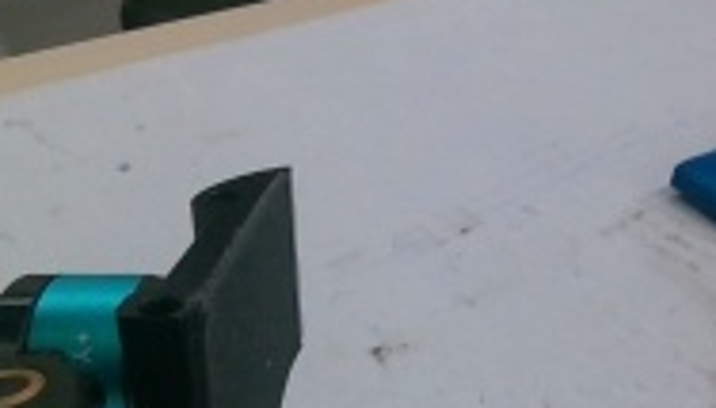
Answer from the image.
proximity winner the spot at pixel x=420, y=284 vs the spot at pixel x=154, y=188 = spot at pixel x=420, y=284
depth at the spot at pixel x=622, y=162 (centimeters) = 37
the spot at pixel x=538, y=24 z-depth (centimeters) = 50
sensor-to-spot at pixel x=714, y=89 distance (centimeters) = 43
the spot at pixel x=238, y=135 distance from lens (centimeters) = 39
the spot at pixel x=382, y=211 z-depth (centimeters) = 34
